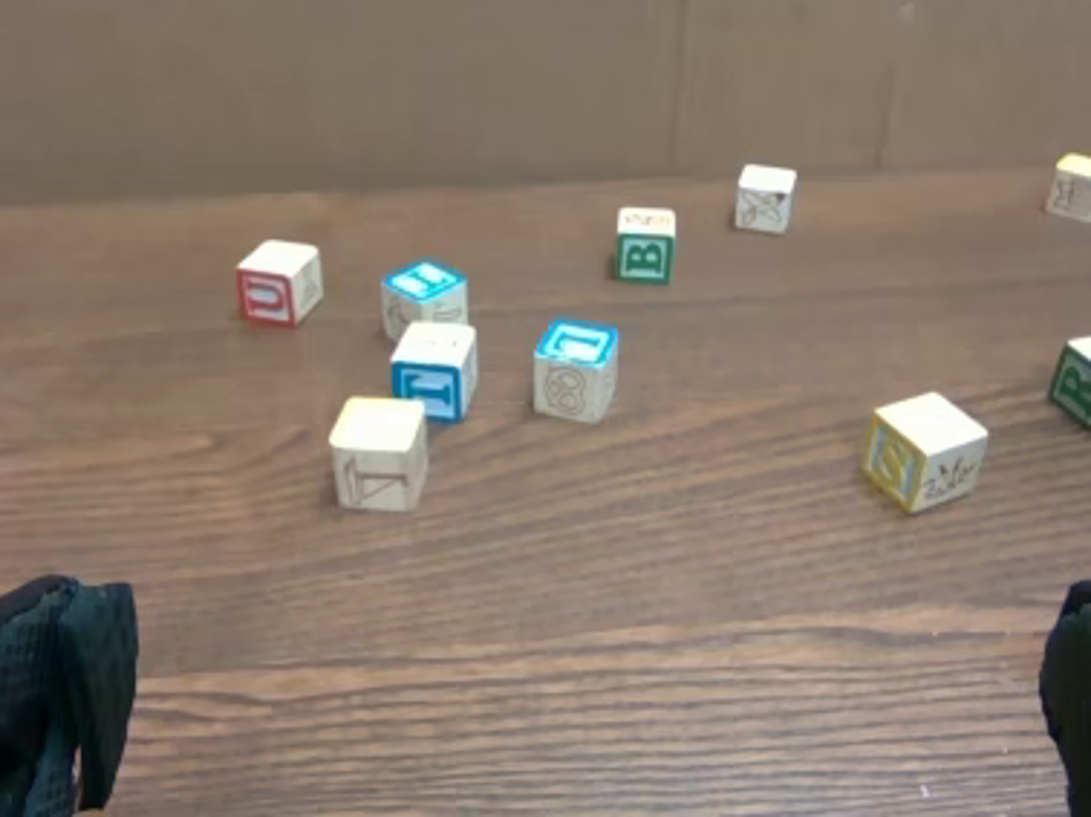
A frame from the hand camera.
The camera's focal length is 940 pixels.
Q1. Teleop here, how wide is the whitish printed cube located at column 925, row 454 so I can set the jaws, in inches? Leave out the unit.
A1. 1.8

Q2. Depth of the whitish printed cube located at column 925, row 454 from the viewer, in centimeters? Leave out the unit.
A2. 34.0

